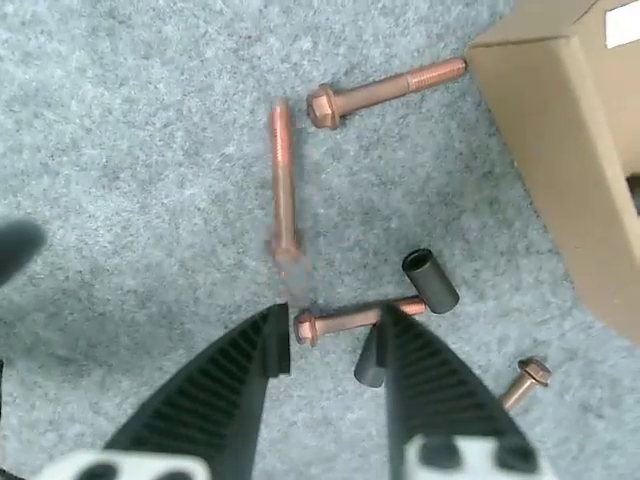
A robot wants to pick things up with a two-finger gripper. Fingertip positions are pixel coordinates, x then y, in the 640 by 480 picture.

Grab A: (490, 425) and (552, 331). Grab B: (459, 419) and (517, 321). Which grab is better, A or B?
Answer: A

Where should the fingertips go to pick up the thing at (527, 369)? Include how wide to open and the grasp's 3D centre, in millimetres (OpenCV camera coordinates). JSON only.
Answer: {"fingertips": [[485, 368], [565, 378]], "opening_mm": 63, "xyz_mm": [134, 86, 293]}

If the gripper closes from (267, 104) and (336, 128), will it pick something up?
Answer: No

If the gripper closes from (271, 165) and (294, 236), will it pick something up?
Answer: No

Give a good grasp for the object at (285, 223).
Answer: [[248, 187], [315, 181]]

